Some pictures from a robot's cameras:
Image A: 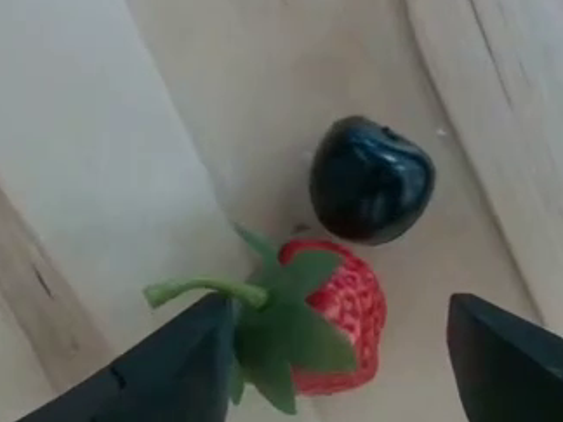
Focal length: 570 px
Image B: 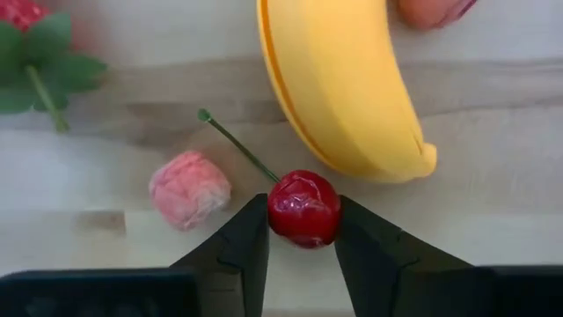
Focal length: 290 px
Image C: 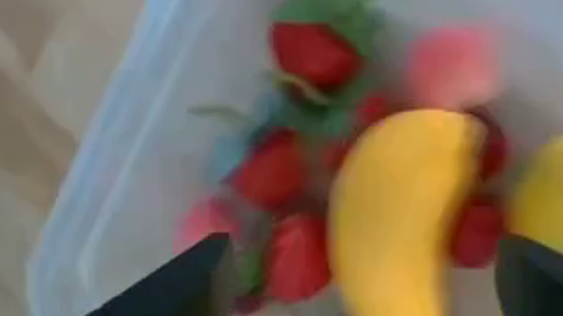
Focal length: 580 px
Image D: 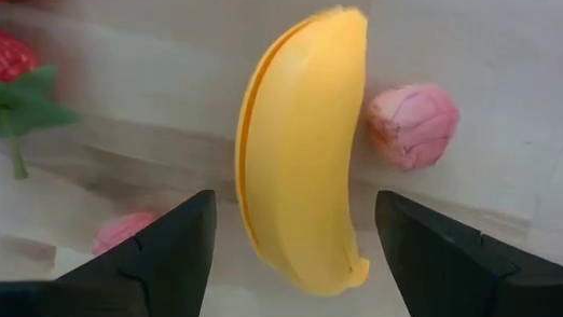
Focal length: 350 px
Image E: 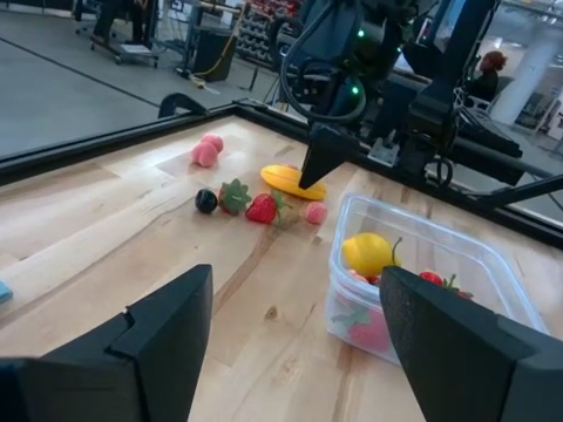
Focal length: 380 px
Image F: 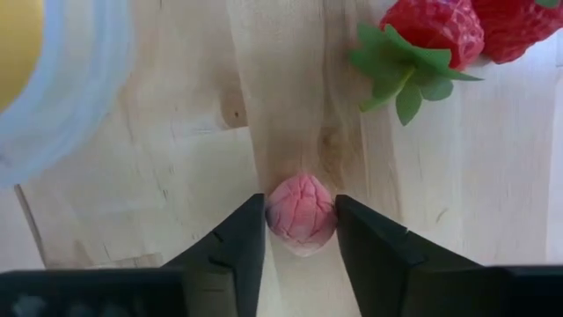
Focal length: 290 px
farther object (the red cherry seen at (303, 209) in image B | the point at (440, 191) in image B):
point at (440, 191) in image B
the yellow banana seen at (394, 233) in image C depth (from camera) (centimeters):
17.9
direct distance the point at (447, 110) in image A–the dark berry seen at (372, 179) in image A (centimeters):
3.3
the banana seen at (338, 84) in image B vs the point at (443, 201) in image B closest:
banana seen at (338, 84) in image B
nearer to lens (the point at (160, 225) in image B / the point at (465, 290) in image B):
point at (465, 290) in image B
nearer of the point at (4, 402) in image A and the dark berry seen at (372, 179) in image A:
dark berry seen at (372, 179) in image A
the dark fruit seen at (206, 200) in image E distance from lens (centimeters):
43.0
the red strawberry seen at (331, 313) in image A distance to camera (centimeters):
11.0
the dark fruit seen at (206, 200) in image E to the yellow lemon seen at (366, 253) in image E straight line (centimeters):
18.4
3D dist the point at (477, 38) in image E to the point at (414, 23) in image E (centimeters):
25.2
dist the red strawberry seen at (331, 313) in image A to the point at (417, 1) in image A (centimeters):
7.1
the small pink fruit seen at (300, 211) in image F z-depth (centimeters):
10.0
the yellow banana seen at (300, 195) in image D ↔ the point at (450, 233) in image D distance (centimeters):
4.0
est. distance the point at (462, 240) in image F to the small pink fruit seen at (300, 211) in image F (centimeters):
8.9
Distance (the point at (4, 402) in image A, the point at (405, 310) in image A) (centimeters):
9.7
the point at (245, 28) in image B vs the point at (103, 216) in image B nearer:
point at (245, 28) in image B
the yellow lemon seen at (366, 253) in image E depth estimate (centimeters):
38.9
